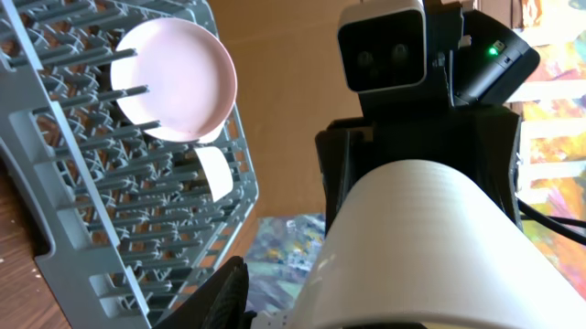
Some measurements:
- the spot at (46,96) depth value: 26.9 centimetres
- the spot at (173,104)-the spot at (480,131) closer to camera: the spot at (480,131)
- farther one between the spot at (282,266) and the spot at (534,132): the spot at (282,266)
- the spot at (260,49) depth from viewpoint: 90.7 centimetres
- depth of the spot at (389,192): 8.7 centimetres
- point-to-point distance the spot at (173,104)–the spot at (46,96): 21.1 centimetres
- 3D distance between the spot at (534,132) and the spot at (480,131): 94.6 centimetres
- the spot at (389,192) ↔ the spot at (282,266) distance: 109.9 centimetres
